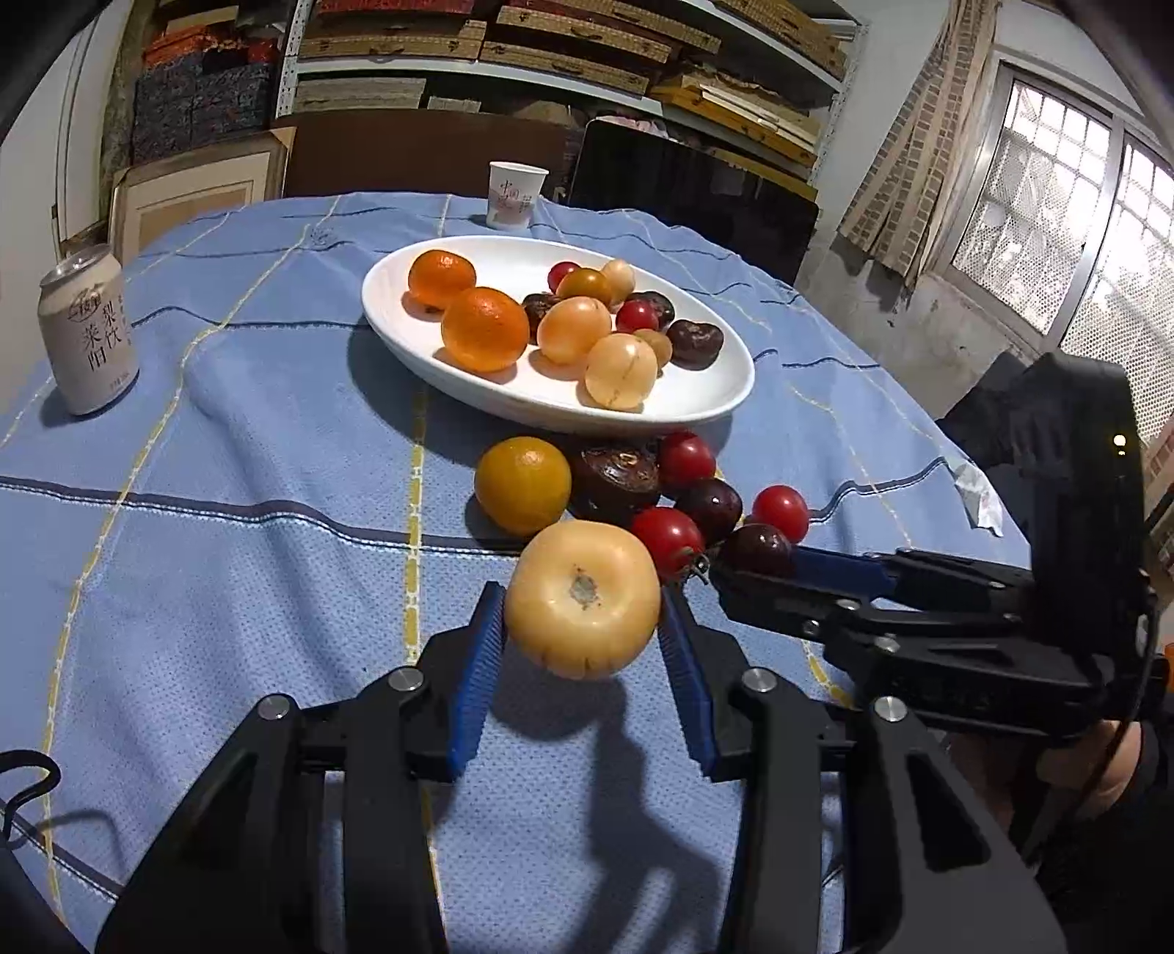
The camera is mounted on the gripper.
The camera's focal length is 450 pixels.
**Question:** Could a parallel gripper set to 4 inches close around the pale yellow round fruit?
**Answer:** Yes

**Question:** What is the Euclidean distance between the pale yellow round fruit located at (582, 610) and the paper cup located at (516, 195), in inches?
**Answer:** Approximately 20.1 inches

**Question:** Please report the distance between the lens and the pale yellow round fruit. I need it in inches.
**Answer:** Approximately 4.2 inches

